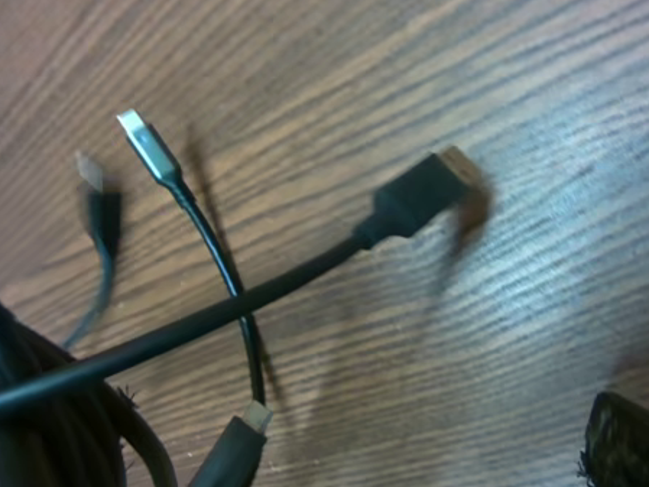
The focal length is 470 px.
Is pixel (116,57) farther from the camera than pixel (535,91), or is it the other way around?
pixel (116,57)

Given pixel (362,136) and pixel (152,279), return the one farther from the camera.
pixel (152,279)

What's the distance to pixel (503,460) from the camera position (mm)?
139

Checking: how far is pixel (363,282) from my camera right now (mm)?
167

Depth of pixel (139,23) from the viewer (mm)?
237

